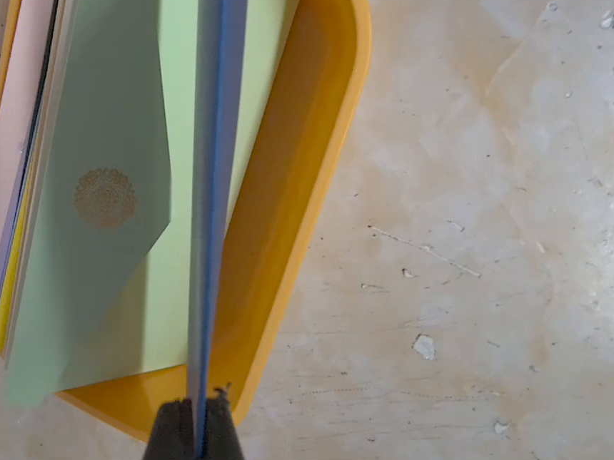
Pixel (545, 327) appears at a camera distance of 29.1cm.
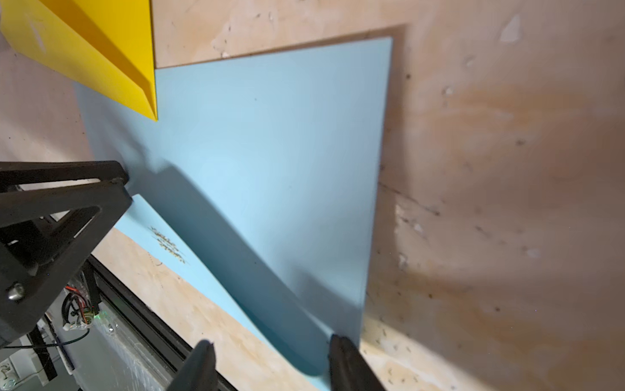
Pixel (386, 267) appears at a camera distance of 10.3cm.
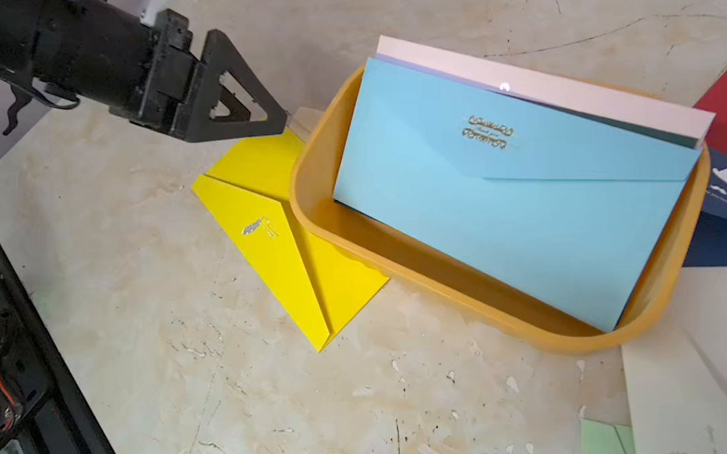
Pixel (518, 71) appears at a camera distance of 31.3cm.
